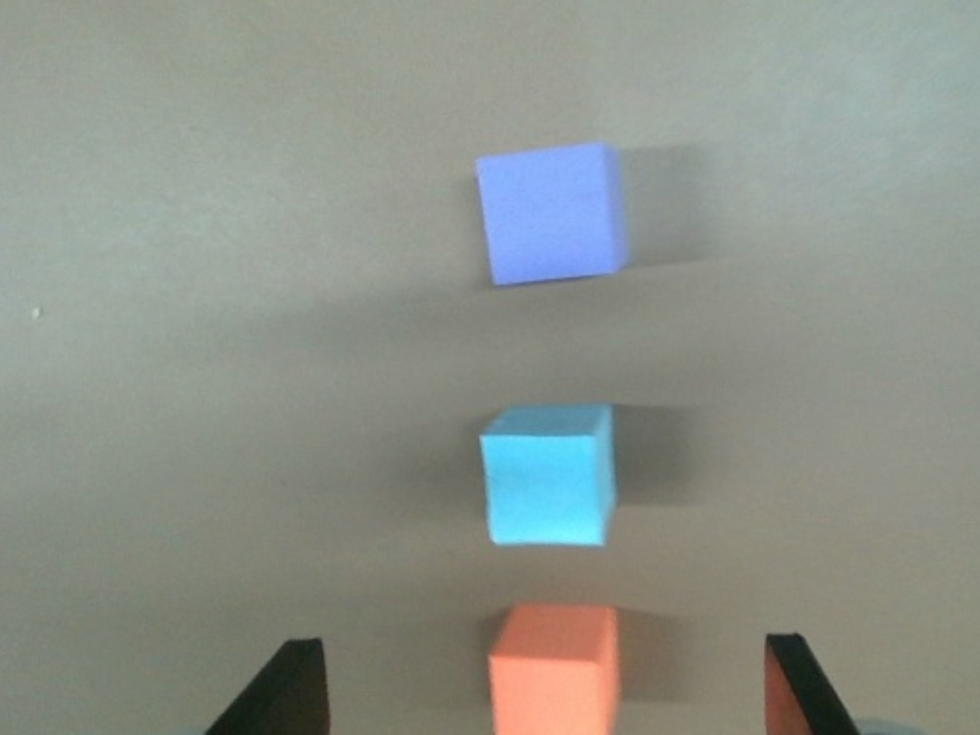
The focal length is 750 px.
up-down alignment to the blue block at (x=555, y=206), tool frame: Up 11.7 centimeters
the orange block at (x=555, y=664) distance from fingertips: 26.6 centimeters
